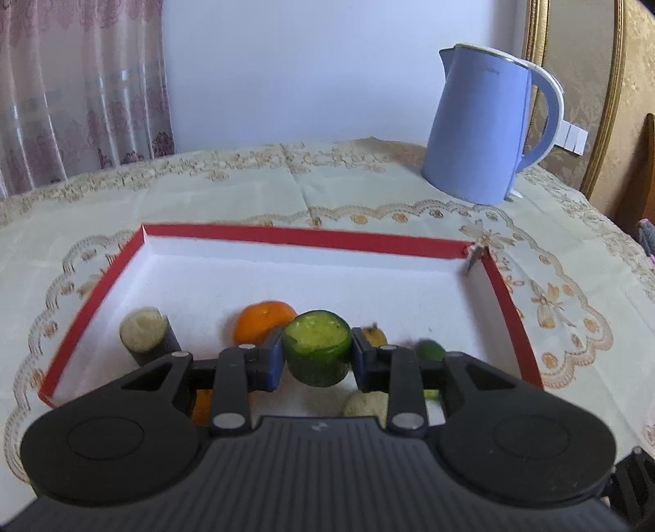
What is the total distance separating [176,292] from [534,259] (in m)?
0.383

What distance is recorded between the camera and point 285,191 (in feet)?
1.235

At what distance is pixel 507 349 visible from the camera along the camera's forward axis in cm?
18.9

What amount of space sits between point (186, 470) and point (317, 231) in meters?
0.219

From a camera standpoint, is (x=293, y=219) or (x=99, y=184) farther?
(x=99, y=184)

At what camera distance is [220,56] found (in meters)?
0.839

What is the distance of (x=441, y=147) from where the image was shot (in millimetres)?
401

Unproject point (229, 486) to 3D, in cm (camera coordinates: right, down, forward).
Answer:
(-1.6, 4.0, 4.1)

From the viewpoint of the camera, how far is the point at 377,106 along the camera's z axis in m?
0.905

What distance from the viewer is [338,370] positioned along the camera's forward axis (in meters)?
0.135

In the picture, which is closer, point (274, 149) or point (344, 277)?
point (344, 277)

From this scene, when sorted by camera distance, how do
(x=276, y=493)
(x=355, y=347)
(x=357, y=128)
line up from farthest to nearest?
(x=357, y=128) → (x=355, y=347) → (x=276, y=493)

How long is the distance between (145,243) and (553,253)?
0.475 meters

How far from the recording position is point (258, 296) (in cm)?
23.7

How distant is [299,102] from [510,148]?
0.757 m

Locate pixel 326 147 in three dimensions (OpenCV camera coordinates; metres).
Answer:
(0.008, -0.202, 0.522)

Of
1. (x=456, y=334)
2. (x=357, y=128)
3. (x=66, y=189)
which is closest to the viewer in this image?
(x=456, y=334)

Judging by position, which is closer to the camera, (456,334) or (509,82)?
(456,334)

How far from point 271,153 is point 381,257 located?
12.14 inches

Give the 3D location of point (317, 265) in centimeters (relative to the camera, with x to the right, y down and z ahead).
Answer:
(-0.3, 0.4, 26.5)

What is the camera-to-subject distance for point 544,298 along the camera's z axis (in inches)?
10.04

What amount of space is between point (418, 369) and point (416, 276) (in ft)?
0.617

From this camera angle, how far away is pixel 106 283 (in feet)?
0.646
